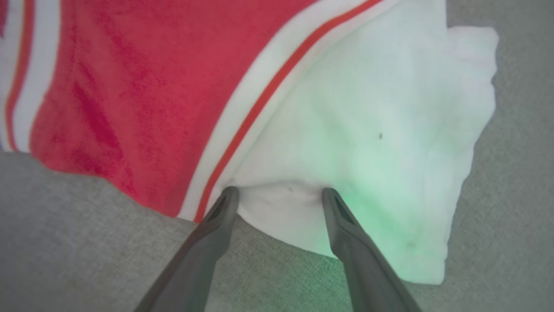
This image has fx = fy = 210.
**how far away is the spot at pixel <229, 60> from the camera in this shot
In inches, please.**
It's roughly 3.4 inches from the lens.

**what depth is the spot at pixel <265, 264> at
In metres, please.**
That's 0.100 metres.

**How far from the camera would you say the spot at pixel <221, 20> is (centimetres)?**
8.3 centimetres from the camera.

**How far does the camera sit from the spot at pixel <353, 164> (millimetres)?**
About 95 millimetres.

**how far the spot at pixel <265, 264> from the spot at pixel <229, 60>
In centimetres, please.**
Roughly 9.1 centimetres in a straight line.

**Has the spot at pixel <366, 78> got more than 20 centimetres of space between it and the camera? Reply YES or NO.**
NO.

